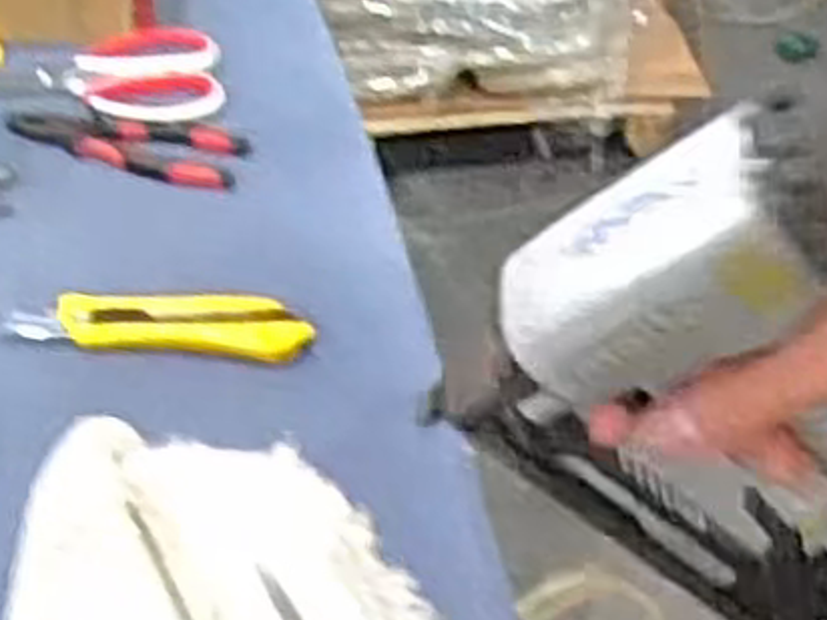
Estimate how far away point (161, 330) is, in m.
0.800
